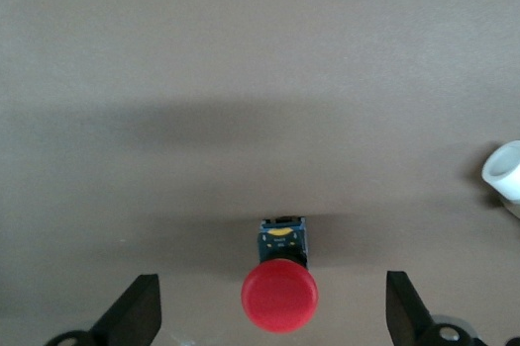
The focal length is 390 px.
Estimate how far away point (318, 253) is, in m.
0.272
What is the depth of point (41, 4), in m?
0.245
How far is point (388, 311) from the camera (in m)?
0.144
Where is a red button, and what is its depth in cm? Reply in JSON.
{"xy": [279, 291], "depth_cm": 19.4}
